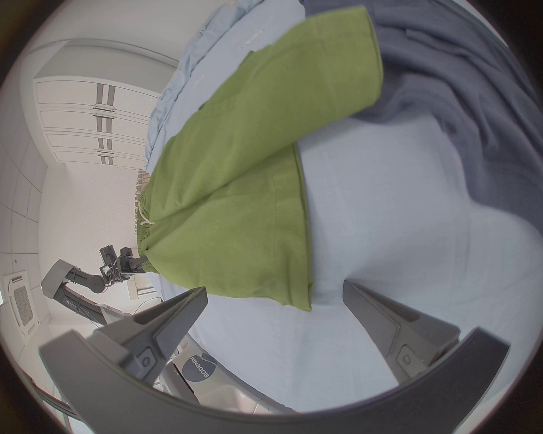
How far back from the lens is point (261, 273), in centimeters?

About 10.8 cm.

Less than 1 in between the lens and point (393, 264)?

No.

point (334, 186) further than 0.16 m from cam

No.

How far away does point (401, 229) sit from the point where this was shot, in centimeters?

About 6.1 cm.

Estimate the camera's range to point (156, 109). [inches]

About 23.7 in.

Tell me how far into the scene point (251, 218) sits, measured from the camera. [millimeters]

About 118 mm.

